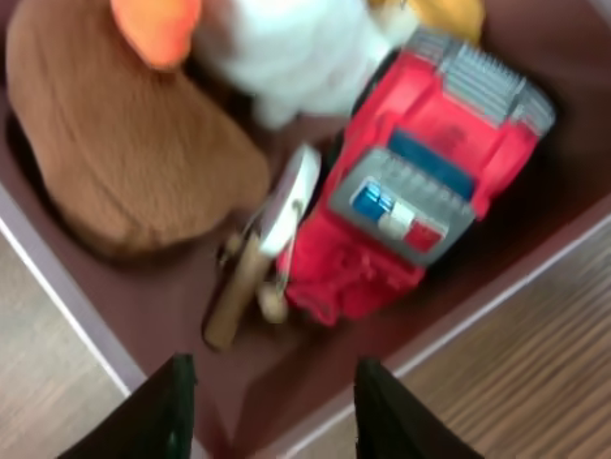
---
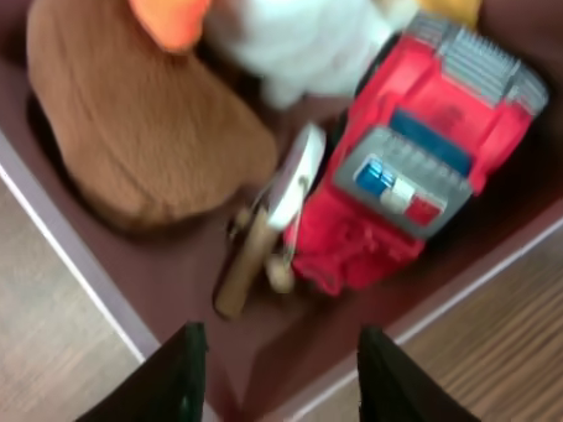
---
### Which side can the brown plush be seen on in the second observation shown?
Left.

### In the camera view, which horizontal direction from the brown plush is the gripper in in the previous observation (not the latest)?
Right.

